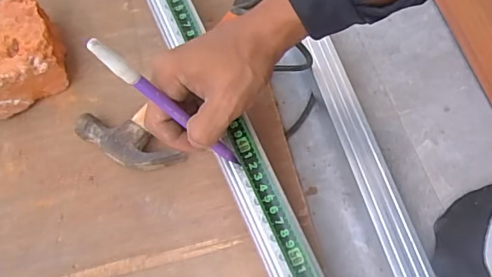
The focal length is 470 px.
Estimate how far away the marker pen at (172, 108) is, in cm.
33.5
